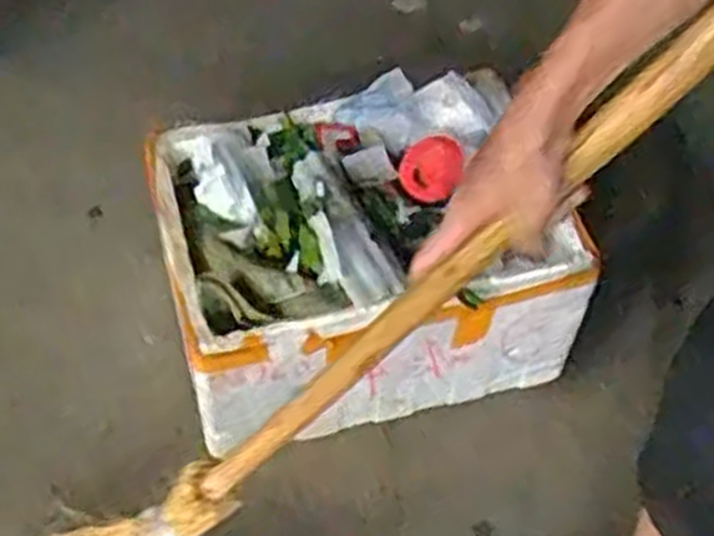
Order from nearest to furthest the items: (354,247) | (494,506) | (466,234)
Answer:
(466,234), (354,247), (494,506)

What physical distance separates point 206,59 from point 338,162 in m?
0.612

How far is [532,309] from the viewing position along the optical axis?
143.9 cm

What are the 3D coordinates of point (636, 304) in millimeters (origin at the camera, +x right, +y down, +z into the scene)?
(451, 59, 1590)

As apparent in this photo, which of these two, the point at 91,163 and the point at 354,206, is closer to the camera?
the point at 354,206

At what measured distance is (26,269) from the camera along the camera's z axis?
1.697m

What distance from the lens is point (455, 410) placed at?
1.576m

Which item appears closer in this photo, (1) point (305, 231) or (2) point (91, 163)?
(1) point (305, 231)

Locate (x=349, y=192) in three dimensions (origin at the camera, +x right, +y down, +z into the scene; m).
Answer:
(-0.011, -0.109, 1.429)

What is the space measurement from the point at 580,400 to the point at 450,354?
0.786 feet

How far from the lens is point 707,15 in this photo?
60.5 cm

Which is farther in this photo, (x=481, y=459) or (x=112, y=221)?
(x=112, y=221)

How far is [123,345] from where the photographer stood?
64.62 inches

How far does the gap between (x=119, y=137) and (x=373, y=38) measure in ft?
1.896

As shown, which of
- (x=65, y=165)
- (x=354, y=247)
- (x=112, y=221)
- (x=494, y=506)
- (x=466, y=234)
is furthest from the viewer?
(x=65, y=165)

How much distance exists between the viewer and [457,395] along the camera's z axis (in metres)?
1.562

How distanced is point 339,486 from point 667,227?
0.661 meters

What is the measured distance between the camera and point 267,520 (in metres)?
1.500

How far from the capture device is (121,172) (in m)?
2.023

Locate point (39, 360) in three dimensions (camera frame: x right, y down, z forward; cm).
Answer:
(-51.6, 15.1, 161.7)

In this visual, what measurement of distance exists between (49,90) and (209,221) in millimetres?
728

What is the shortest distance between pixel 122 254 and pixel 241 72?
52.0cm

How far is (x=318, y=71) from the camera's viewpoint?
2131mm
